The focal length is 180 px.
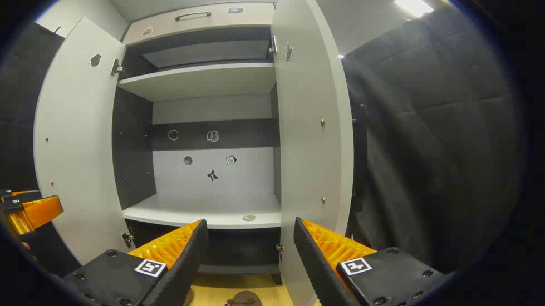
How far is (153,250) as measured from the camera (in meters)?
0.078

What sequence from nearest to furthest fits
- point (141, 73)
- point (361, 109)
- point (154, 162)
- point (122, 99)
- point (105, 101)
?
point (105, 101), point (122, 99), point (141, 73), point (154, 162), point (361, 109)

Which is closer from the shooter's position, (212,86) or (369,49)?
(212,86)

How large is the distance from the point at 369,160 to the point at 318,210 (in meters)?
0.951

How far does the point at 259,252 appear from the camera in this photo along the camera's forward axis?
513 millimetres

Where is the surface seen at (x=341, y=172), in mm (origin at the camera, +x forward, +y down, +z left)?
(151, 21, -63)

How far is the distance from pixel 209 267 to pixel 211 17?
879 mm

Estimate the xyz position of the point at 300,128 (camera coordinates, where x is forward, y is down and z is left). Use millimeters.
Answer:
(260, -42, -43)

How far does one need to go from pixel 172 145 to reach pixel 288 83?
0.563 meters

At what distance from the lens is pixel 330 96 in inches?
6.25

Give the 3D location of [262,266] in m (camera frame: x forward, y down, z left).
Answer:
(0.433, 0.391, 0.017)

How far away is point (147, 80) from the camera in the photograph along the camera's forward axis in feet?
1.243

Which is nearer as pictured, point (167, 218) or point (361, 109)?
point (167, 218)

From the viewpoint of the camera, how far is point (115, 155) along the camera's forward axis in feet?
1.193

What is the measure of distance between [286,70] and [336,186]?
262 mm

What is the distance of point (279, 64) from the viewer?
360mm

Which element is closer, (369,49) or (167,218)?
(167,218)

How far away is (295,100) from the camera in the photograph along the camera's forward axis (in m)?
0.274

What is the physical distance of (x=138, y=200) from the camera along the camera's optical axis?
18.51 inches

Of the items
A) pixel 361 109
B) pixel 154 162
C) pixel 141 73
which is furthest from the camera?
pixel 361 109

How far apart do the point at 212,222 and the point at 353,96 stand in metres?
1.197

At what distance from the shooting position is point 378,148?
2.986ft

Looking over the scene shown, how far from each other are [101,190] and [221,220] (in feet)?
1.121
